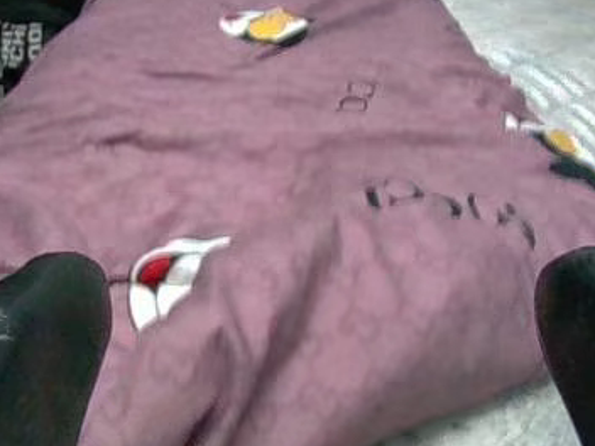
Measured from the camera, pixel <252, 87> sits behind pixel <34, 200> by 19.7 centimetres.
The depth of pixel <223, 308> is 22.1 centimetres.
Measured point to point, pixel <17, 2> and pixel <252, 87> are 63.1 centimetres apart.
